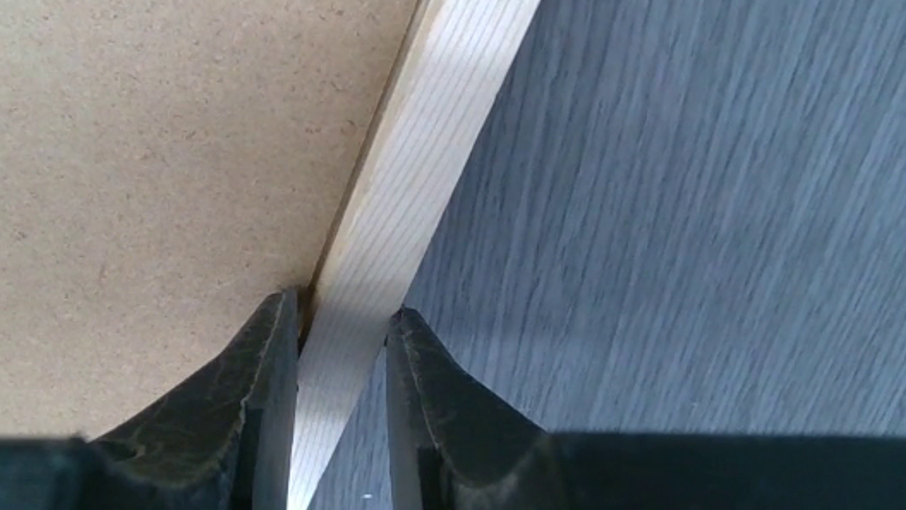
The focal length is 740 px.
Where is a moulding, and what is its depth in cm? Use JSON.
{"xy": [467, 57], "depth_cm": 12.6}
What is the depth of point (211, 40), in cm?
13.2
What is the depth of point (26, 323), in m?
0.157
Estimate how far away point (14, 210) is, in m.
0.145
